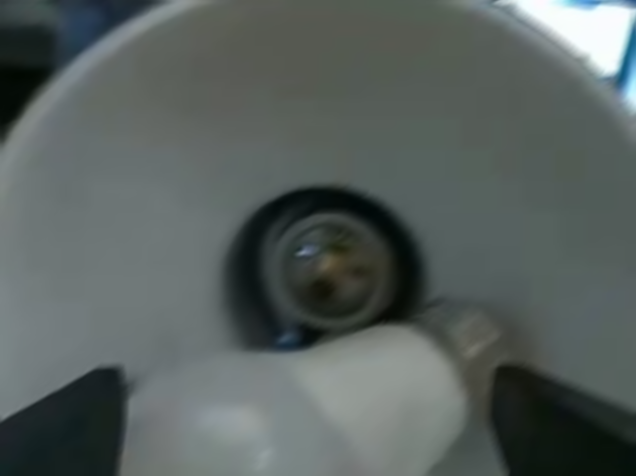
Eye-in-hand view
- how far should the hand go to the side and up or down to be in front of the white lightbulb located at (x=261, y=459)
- Left: 0.4 inches, down: 0.4 inches.
